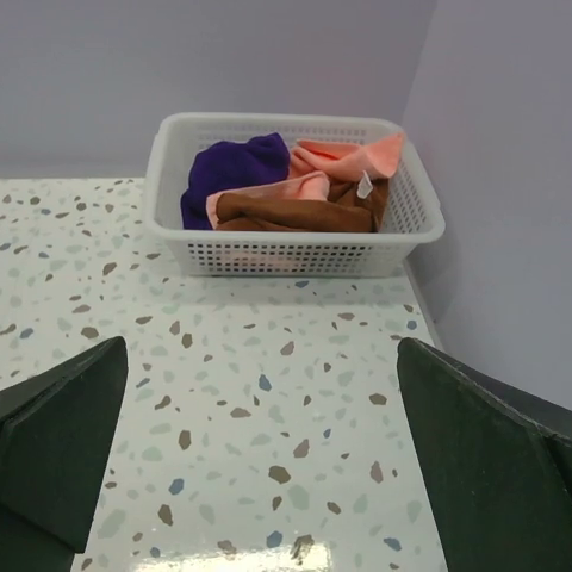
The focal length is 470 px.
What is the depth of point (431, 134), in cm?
64.4
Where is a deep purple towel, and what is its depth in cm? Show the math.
Position in the image: (228, 166)
Opposite edges: (182, 207), (281, 139)
Apparent size = sqrt((281 - 182)^2 + (207 - 139)^2) = 120 px
Actual size ≈ 16.5 cm
Distance = focal length * actual size / apparent size = 470 * 16.5 / 120 = 64.6 cm
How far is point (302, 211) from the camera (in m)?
0.546
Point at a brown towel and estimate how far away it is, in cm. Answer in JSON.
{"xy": [347, 213], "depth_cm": 53.5}
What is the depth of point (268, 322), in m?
0.566
